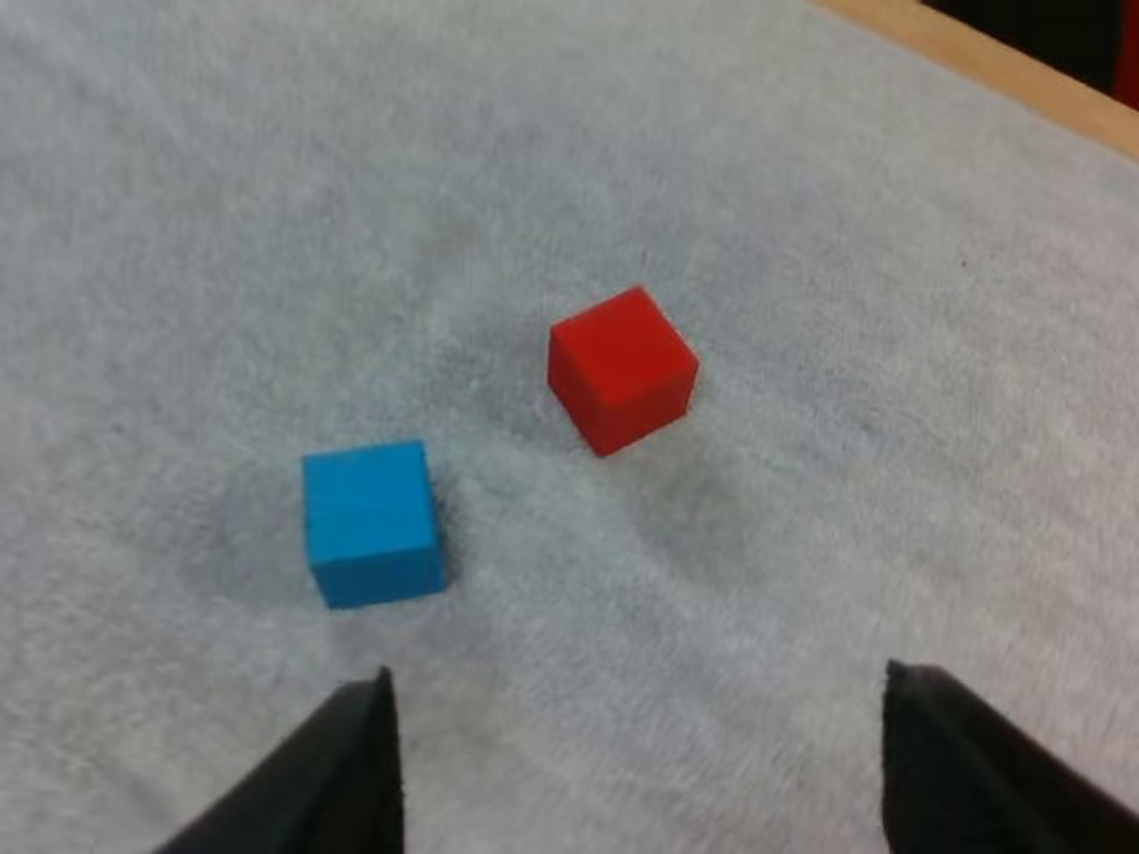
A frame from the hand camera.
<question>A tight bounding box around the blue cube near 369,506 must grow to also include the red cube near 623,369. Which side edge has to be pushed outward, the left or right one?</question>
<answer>right</answer>
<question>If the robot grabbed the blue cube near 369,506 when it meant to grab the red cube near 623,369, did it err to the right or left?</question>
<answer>left</answer>
